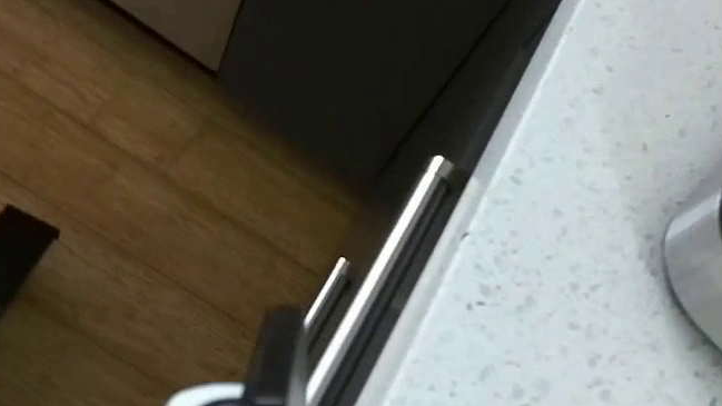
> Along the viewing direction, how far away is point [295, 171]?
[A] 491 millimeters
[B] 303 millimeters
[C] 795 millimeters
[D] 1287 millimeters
D
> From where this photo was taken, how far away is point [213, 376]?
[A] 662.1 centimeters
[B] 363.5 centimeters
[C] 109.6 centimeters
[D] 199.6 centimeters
C
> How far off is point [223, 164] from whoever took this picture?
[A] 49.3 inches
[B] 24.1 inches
A
